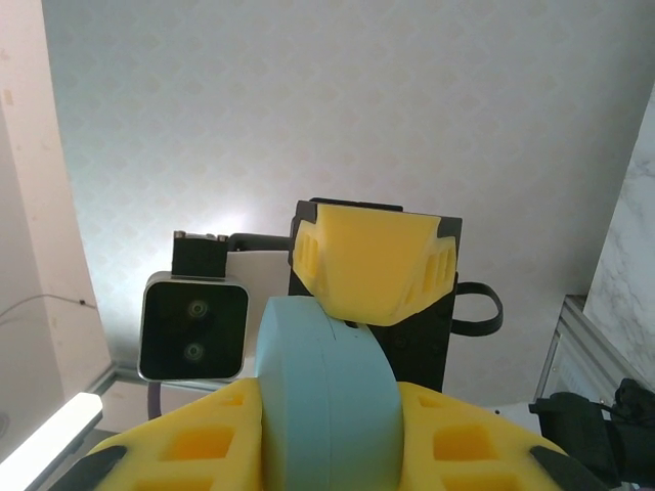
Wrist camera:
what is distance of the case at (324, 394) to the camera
Maybe 7.6 cm.
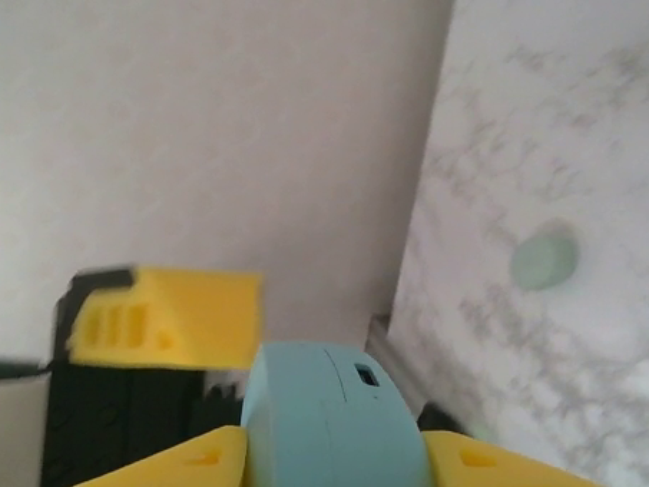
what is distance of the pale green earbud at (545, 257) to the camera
Maybe 45.2 cm.
